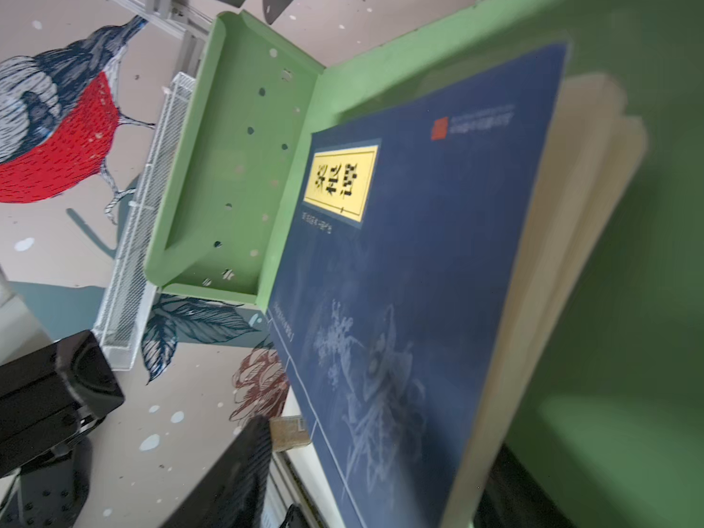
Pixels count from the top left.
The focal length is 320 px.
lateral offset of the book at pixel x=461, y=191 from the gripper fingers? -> Right: 2.6 centimeters.
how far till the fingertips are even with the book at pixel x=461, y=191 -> 1.9 centimeters.
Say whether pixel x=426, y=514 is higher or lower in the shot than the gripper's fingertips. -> Lower.
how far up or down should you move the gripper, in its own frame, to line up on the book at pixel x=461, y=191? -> Up: 6.2 centimeters.
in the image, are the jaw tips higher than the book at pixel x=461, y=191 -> No.
